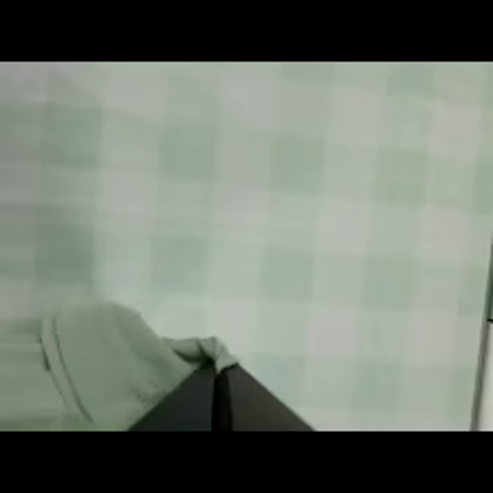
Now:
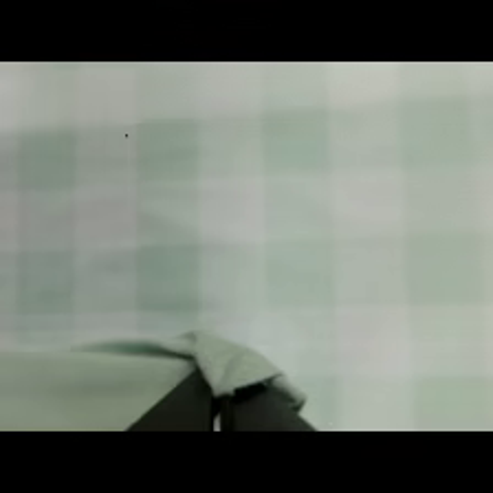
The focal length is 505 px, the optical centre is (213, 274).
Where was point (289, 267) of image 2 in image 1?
[177, 150]
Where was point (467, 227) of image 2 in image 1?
[314, 138]
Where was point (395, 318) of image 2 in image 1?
[254, 201]
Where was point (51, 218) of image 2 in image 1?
out of view
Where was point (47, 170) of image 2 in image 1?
out of view
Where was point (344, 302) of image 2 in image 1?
[218, 184]
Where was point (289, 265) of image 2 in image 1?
[178, 148]
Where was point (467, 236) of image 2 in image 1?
[313, 144]
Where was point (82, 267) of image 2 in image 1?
out of view
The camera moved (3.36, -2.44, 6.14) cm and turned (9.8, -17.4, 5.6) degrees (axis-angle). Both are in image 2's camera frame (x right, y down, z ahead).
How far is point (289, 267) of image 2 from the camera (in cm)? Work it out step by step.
In image 1: (177, 150)
Lens distortion: small
Without the rotation = (177, 150) rotated by (-9.8, 17.4, -5.6) degrees = (324, 234)
Shift in x = 324 - 289 = 35 px
Pixels from centre = 324 - 213 = 111 px
Depth = (focal length * move right - pixels from centre * move ahead) / shift = (505 * 3.36 - 111 * 6.14) / 35 = (1696.8 - 681.54) / 35 = 1015.26 / 35 = 29.0 cm
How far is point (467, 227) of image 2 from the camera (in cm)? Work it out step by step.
In image 1: (314, 138)
Lens distortion: small
Without the rotation = (314, 138) rotated by (-9.8, 17.4, -5.6) degrees = (471, 200)
Shift in y = 200 - 227 = -27 px
Pixels from centre = 200 - 274 = -74 px
Depth = (focal length * move down - pixels from centre * move ahead) / shift = (505 * (-2.44) - (-74) * 6.14) / (-27) = (-1232.2 - (-454.36)) / (-27) = -777.84 / (-27) = 28.8 cm
